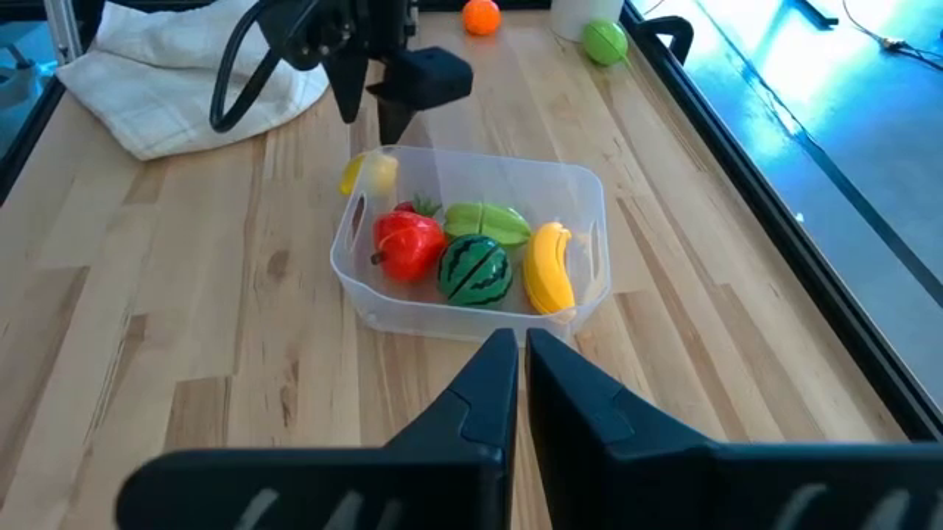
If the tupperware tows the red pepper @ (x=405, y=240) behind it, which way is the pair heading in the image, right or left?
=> Right.
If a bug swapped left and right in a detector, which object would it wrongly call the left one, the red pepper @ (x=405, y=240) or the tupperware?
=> The tupperware.
